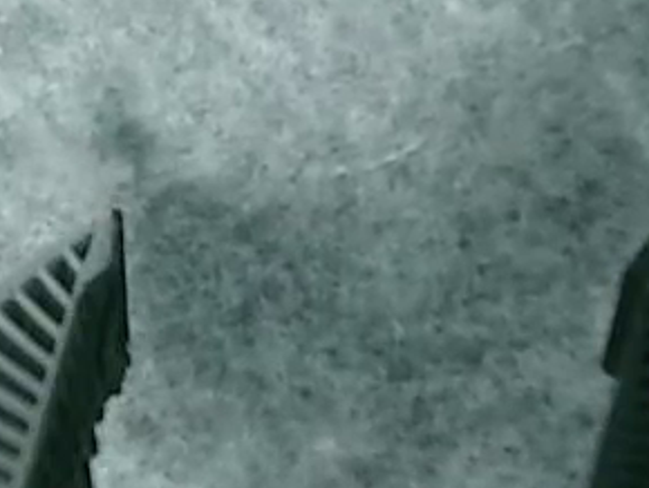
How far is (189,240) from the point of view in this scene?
131 millimetres

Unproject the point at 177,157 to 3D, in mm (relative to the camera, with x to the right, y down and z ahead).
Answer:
(-19, -11, 128)

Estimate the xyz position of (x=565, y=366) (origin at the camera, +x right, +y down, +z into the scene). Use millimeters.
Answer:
(32, 16, 144)

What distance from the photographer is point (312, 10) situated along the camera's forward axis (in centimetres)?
12.2

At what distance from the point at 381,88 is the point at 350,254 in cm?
2.2

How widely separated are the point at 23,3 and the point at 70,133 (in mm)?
17

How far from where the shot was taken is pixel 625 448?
94 mm

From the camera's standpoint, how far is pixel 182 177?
0.422ft

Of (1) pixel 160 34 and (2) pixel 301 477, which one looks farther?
(2) pixel 301 477

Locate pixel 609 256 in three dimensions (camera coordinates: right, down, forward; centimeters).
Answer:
(3.7, 0.1, 13.8)

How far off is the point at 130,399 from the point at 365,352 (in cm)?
3.2

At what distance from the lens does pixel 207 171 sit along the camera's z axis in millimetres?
128

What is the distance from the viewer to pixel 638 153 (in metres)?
0.13

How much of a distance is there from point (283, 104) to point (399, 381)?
0.04m

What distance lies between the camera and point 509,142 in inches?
5.16

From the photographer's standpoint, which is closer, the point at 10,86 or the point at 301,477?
the point at 10,86

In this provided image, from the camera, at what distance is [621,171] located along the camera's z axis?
134 mm

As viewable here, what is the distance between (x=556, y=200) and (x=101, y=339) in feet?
0.20

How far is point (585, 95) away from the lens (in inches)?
5.11

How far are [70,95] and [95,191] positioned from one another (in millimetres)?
13
